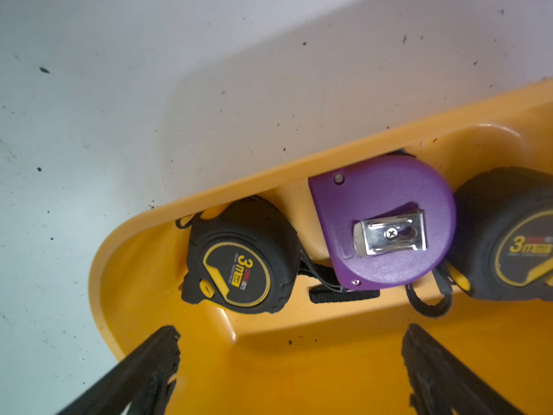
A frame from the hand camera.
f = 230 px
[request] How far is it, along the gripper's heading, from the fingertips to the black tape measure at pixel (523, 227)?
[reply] That'd be 2.6 cm.
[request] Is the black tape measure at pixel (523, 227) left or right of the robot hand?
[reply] Right.
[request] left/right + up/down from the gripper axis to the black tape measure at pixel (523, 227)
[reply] You'd move 10.4 cm right and 3.3 cm up.
